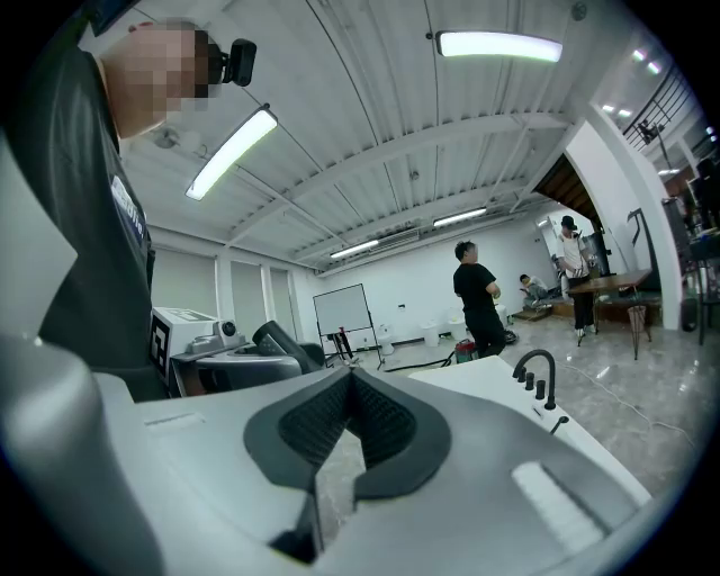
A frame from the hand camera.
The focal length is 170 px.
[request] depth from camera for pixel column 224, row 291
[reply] 2.49 metres
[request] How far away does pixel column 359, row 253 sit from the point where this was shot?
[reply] 4.67 metres
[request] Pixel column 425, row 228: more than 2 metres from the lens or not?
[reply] yes
